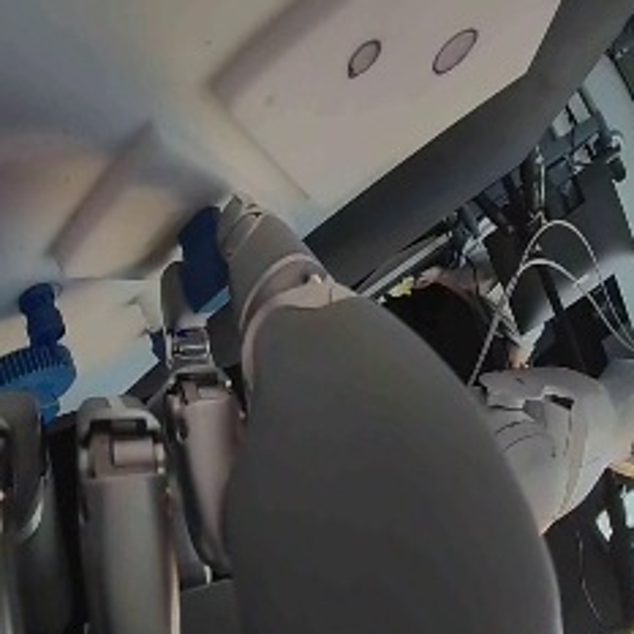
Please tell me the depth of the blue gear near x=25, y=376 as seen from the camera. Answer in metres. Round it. 0.12 m.
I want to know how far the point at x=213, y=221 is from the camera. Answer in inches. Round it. 5 in.
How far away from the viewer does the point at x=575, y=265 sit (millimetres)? 1173 mm.
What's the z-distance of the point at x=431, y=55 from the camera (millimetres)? 126 mm.
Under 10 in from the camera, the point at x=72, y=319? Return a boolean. True
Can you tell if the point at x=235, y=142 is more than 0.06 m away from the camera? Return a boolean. True
